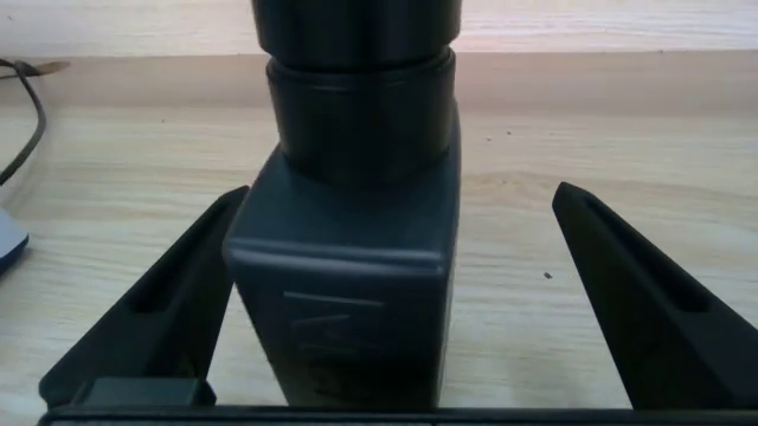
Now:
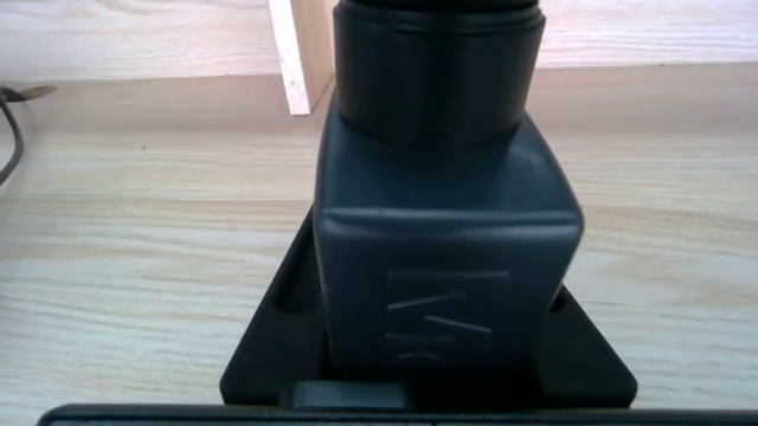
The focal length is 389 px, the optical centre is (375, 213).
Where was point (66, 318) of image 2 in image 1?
[106, 271]
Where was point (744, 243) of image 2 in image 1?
[726, 212]
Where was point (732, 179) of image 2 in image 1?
[720, 157]
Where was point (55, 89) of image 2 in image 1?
[68, 65]
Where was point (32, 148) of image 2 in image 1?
[54, 120]
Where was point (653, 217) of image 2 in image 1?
[645, 189]
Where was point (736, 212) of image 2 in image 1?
[721, 186]
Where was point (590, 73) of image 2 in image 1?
[592, 58]
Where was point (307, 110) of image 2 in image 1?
hidden
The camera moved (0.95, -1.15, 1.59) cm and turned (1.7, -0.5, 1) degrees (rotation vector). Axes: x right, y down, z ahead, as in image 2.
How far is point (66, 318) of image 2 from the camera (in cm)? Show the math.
Same point in image 1: (106, 271)
Lens distortion: small
Without the rotation = (106, 271) rotated by (-1.7, 0.5, -1) degrees = (111, 287)
Disparity in x = 111 - 66 = 45 px
Pixels from centre = 111 - 375 = -264 px
Depth = (focal length * move right - pixels from centre * move ahead) / disparity = (389 * 0.95 - (-264) * 1.59) / 45 = (369.55 - (-419.76)) / 45 = 789.31 / 45 = 17.5 cm
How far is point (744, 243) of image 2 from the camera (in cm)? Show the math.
Same point in image 1: (726, 212)
Lens distortion: small
Without the rotation = (726, 212) rotated by (-1.7, 0.5, -1) degrees = (732, 217)
Disparity in y = 217 - 243 = -26 px
Pixels from centre = 217 - 213 = 4 px
Depth = (focal length * move down - pixels from centre * move ahead) / disparity = (389 * (-1.15) - 4 * 1.59) / (-26) = (-447.35 - 6.36) / (-26) = -453.71 / (-26) = 17.5 cm
